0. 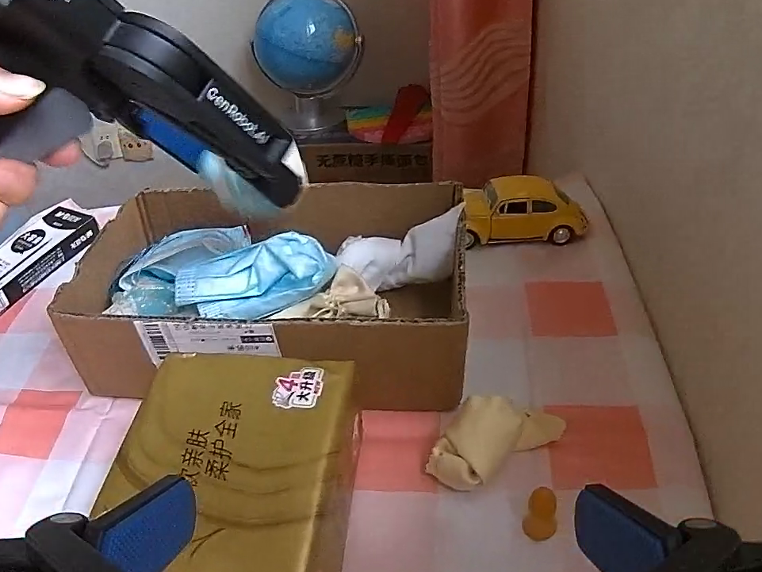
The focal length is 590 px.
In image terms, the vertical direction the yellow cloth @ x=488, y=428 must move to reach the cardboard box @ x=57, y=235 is up.
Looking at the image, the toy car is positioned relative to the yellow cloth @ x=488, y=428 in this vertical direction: up.
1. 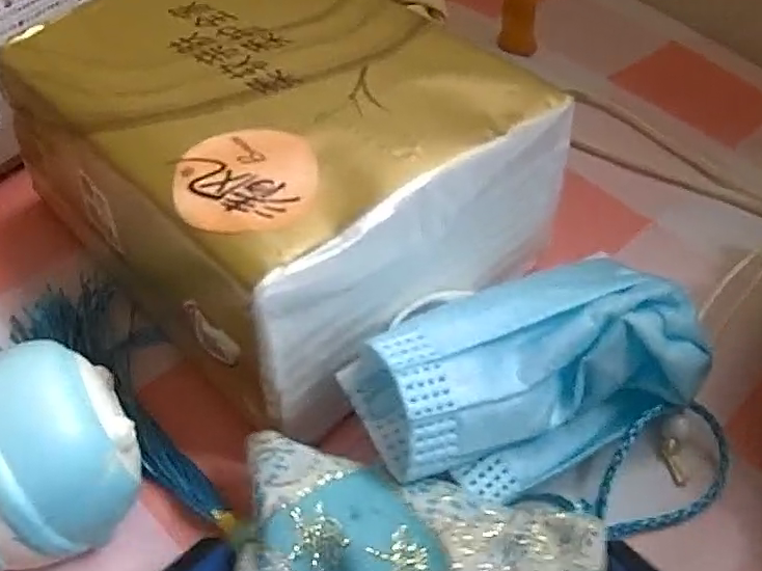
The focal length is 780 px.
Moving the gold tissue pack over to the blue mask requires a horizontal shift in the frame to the right.
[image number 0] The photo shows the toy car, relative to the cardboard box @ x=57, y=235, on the right.
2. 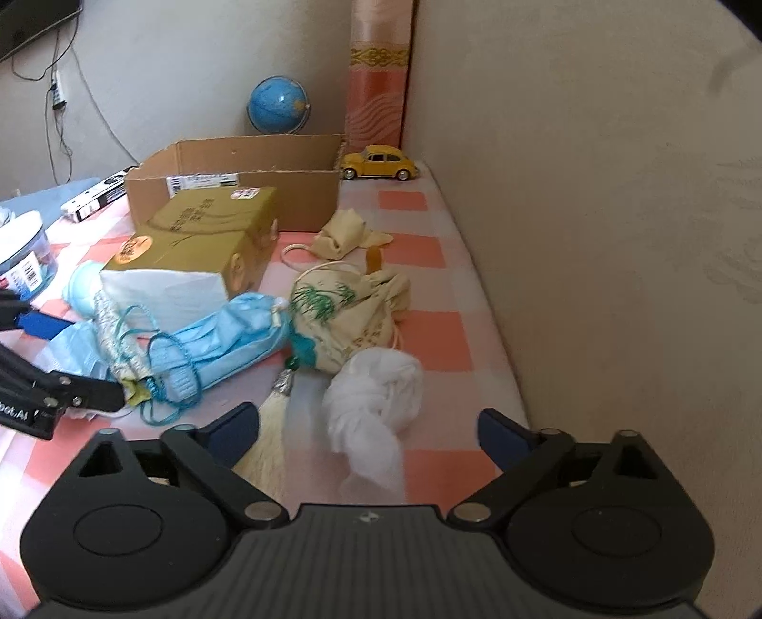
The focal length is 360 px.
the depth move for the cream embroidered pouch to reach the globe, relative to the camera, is farther
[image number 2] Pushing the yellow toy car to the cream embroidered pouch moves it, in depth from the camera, closer
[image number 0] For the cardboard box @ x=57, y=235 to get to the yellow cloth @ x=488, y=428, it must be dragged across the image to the right.
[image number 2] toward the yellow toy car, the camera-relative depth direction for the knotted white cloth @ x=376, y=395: farther
